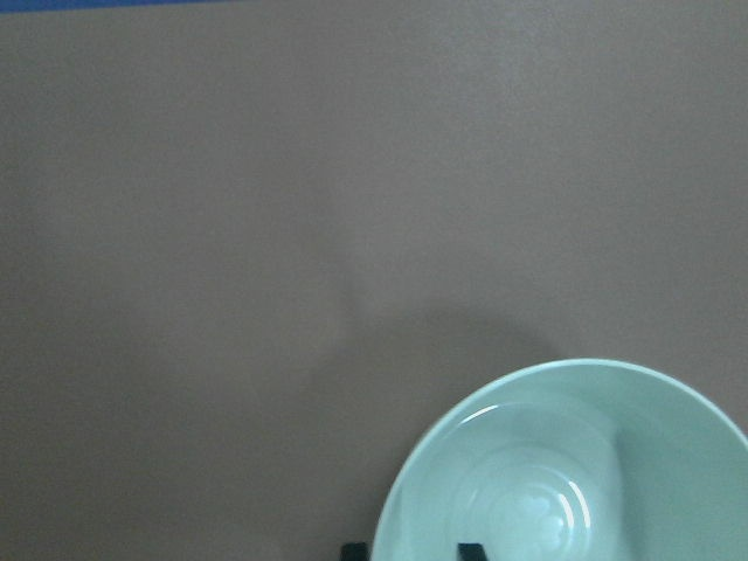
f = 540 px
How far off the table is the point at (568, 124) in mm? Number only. 0
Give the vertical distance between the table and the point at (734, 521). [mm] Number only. 27
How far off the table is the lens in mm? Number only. 185
